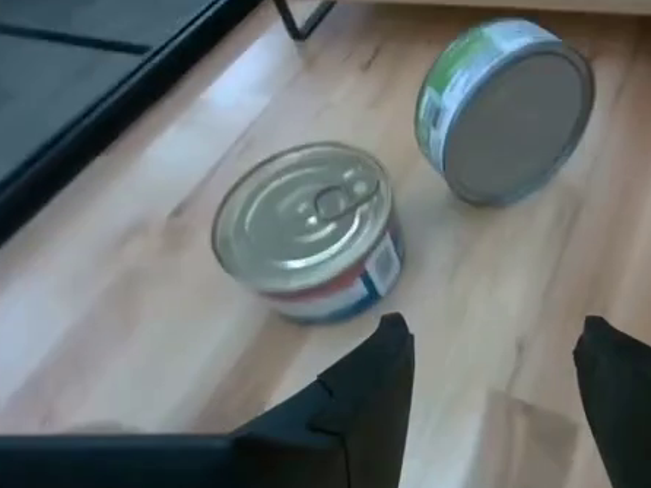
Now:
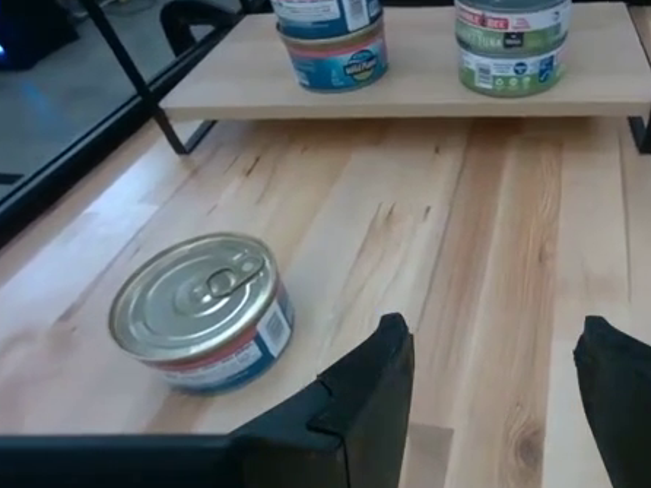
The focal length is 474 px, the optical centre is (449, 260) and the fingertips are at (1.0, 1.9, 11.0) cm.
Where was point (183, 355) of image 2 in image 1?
[282, 287]
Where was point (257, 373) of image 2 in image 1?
[361, 312]
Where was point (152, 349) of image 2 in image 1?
[252, 273]
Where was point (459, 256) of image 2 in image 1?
[607, 202]
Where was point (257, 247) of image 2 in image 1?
[372, 165]
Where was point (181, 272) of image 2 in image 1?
[288, 184]
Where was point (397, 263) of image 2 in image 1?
[531, 203]
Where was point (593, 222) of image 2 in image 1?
out of view
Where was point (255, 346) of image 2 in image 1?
[360, 283]
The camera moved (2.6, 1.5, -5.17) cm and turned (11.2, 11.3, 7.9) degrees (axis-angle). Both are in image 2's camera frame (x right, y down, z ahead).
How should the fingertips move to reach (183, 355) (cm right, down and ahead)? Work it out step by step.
Same point in image 1: (282, 287)
Lens distortion: small
With the camera's turn undone = (282, 287) rotated by (-11.2, -11.3, -7.9) degrees = (172, 423)
Parallax in y = 423 - 355 = 68 px
Pixels from centre = 423 - 260 = 163 px
Depth = (focal length * move down - pixels from centre * move ahead) / parallax = (474 * 1.5 - 163 * (-5.17)) / 68 = (711 - (-842.71)) / 68 = 1553.71 / 68 = 22.8 cm
Right of the camera = (x - centre x) * depth / focal length = (183 - 449) * 22.8 / 474 = -12.8 cm
Down from the camera = (y - centre y) * depth / focal length = (355 - 260) * 22.8 / 474 = 4.6 cm
From the fingertips = (right, down, depth) - fingertips = (-12.8, 4.6, 22.8) - (1.0, 1.9, 11.0) = (-13.8, 2.7, 11.8) cm
Would closing now pinch that exact spot? no
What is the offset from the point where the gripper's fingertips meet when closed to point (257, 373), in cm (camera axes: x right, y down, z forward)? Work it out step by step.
Same point in image 1: (361, 312)
Lens distortion: small
With the camera's turn undone = (361, 312) rotated by (-11.2, -11.3, -7.9) degrees = (269, 435)
Parallax in y = 435 - 373 = 62 px
Pixels from centre = 435 - 260 = 175 px
Depth = (focal length * move down - pixels from centre * move ahead) / parallax = (474 * 1.5 - 175 * (-5.17)) / 62 = (711 - (-904.75)) / 62 = 1615.75 / 62 = 26.1 cm
Right of the camera = (x - centre x) * depth / focal length = (257 - 449) * 26.1 / 474 = -10.6 cm
Down from the camera = (y - centre y) * depth / focal length = (373 - 260) * 26.1 / 474 = 6.2 cm
From the fingertips = (right, down, depth) - fingertips = (-10.6, 6.2, 26.1) - (1.0, 1.9, 11.0) = (-11.6, 4.3, 15.1) cm
Would closing now pinch that exact spot? no
